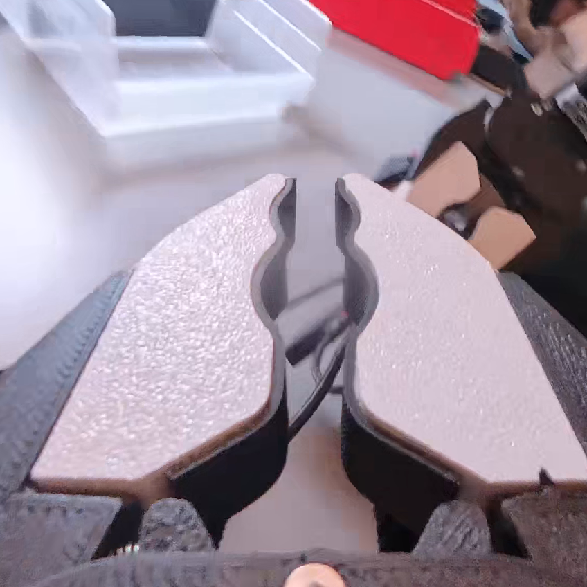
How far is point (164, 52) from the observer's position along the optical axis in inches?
20.80

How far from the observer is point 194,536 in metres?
0.062

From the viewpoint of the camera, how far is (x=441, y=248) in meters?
0.100

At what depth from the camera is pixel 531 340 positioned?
0.270 ft

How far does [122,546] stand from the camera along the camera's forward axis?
0.066m

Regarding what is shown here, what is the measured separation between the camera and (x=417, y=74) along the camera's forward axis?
839 millimetres

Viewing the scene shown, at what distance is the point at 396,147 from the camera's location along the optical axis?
576 mm

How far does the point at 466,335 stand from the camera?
0.084 metres

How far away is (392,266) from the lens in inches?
3.81
